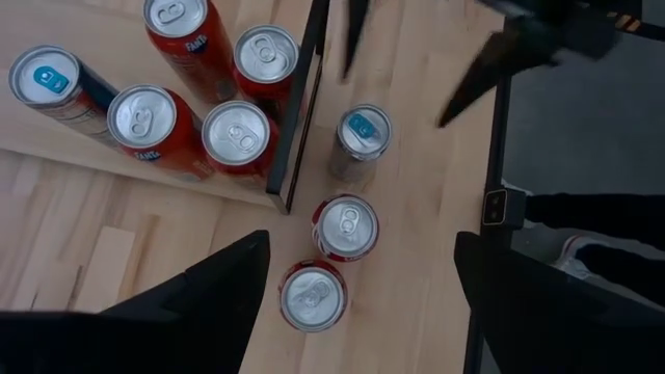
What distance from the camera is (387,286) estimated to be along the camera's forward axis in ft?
1.38

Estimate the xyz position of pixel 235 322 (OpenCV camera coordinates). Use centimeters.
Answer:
(-2.4, 3.1, 7.9)

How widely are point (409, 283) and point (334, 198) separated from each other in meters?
0.18

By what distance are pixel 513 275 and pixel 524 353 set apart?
0.67 inches

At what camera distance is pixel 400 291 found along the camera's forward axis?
1.382 ft

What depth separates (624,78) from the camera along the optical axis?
1.50m

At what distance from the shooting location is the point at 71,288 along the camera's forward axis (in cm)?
39.6

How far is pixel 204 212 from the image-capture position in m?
0.42

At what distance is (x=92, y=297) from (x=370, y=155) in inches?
14.50

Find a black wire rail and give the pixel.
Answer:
[292,112]

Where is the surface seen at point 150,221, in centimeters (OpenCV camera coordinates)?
(-23.0, 3.9, 41.6)

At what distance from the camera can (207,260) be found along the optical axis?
0.266ft

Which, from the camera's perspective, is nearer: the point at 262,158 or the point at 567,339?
the point at 567,339

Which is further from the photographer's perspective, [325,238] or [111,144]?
[111,144]

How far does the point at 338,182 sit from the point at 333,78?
0.478 feet

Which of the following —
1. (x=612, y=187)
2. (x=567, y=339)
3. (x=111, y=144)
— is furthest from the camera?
(x=612, y=187)

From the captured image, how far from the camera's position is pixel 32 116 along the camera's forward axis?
0.39m

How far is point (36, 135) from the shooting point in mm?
381

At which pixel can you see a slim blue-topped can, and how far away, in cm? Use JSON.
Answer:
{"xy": [361, 140], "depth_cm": 31.6}
